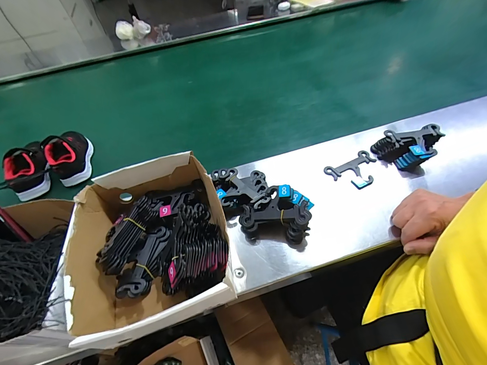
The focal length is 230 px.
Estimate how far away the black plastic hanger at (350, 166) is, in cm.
44.9
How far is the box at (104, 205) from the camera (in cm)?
34.9
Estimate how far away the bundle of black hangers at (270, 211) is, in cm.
38.4
